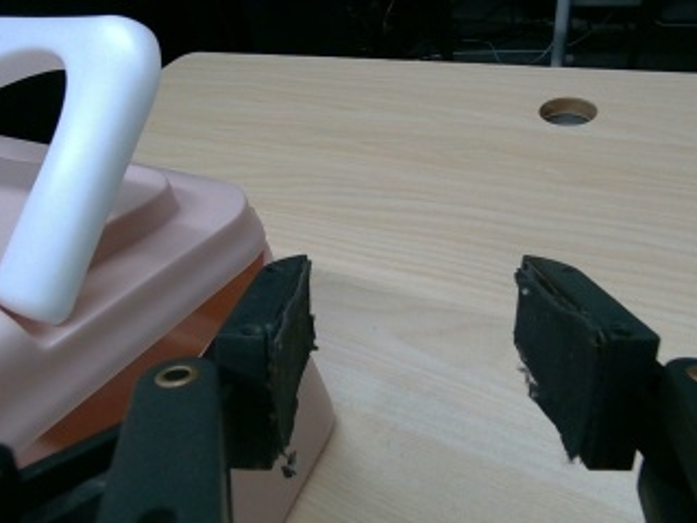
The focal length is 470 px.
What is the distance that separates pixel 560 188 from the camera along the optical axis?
35.0 cm

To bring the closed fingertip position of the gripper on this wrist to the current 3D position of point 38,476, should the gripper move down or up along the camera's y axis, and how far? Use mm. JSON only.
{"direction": "down", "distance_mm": 20}

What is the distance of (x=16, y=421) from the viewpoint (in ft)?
0.376

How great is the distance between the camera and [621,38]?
170.5cm

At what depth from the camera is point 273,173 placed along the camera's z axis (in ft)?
1.439

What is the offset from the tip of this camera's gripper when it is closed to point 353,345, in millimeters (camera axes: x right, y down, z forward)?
(-11, 43, 180)

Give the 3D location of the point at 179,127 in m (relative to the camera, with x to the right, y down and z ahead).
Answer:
(-0.188, -0.150, 0.537)

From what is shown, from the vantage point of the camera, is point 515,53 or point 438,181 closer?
point 438,181

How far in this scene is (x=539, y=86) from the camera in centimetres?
45.6

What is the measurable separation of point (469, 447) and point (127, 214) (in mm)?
190

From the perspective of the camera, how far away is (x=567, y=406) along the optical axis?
0.256 ft

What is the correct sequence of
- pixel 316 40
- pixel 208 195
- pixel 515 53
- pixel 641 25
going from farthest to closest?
pixel 515 53 → pixel 316 40 → pixel 641 25 → pixel 208 195

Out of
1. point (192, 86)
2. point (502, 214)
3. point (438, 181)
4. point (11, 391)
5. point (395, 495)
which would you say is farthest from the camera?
point (192, 86)

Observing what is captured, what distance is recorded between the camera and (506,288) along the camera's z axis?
0.976 ft

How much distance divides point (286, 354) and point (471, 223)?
28.6 centimetres

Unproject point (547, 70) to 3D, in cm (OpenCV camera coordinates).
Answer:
(20.5, -19.6, 47.3)

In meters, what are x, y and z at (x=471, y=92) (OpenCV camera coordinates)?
(0.125, -0.171, 0.472)

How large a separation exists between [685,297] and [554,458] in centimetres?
13.0

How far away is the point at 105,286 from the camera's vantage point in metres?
0.135

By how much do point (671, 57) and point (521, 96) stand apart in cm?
149.2

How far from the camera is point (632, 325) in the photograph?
0.231 ft

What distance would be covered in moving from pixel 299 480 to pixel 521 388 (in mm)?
125

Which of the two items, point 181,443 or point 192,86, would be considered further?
point 192,86

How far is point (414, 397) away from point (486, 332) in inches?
2.34

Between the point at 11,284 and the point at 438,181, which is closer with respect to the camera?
the point at 11,284

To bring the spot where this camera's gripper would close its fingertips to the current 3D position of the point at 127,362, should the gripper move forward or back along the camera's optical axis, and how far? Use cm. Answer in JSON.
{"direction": "forward", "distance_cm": 2.2}

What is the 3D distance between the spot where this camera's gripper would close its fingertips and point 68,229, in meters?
0.082
